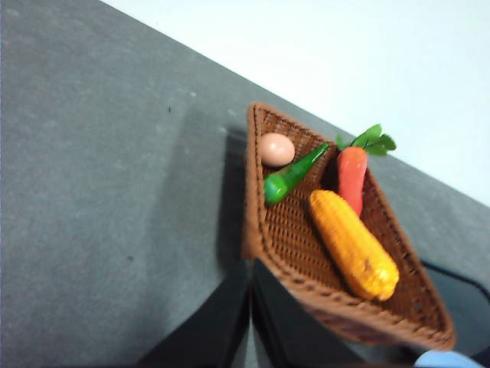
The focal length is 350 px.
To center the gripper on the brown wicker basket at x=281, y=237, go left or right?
Right
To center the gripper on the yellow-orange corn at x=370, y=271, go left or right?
Right
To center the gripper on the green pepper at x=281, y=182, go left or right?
Right
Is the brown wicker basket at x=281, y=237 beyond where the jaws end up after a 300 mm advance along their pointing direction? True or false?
False
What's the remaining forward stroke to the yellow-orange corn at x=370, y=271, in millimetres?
Around 167 mm
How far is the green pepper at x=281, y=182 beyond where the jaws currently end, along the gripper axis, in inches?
Around 9.4 in
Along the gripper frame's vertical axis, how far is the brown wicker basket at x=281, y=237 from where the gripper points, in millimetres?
Down: 106 mm
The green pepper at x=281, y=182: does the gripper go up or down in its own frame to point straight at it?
Down
